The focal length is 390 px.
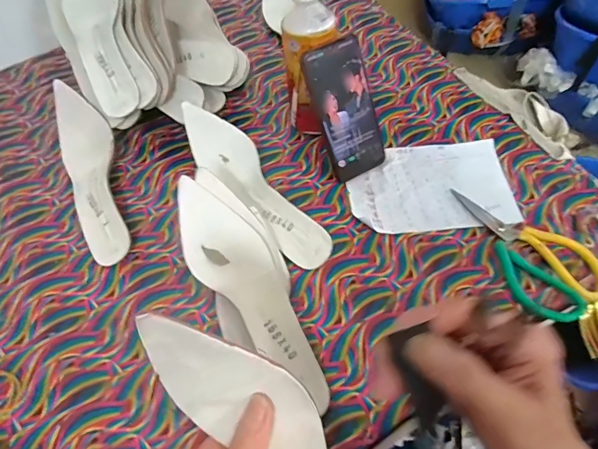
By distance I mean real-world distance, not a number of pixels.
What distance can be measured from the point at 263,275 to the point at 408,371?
223 millimetres

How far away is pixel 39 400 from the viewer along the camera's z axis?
0.39 meters

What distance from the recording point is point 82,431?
0.37 metres

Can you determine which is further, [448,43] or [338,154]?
[448,43]

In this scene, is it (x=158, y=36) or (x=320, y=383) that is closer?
(x=320, y=383)

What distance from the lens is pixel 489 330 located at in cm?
19.5

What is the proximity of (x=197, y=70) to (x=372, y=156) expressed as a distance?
10.82 inches

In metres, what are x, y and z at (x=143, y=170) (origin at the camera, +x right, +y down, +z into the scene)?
(-0.214, -0.074, 0.532)

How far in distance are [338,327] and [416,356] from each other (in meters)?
0.23

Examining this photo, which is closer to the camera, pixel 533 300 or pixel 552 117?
pixel 533 300

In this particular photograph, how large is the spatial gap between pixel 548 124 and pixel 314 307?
521mm

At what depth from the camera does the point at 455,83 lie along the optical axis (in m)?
0.60

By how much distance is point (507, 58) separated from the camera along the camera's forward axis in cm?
161.3

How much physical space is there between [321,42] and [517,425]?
1.332 ft

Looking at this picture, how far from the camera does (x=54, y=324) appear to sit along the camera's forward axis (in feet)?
1.39

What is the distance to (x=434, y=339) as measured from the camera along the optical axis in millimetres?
196

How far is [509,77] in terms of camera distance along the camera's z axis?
1.67m

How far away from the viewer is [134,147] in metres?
0.55

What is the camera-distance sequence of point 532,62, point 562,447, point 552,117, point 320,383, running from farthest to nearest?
1. point 532,62
2. point 552,117
3. point 320,383
4. point 562,447

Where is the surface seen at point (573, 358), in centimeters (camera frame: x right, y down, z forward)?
(70.0, 34.1, 98.3)

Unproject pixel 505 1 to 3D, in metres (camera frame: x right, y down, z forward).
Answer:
(0.800, -0.864, 1.496)

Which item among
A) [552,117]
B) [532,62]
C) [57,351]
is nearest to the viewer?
[57,351]

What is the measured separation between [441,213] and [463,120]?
0.537ft
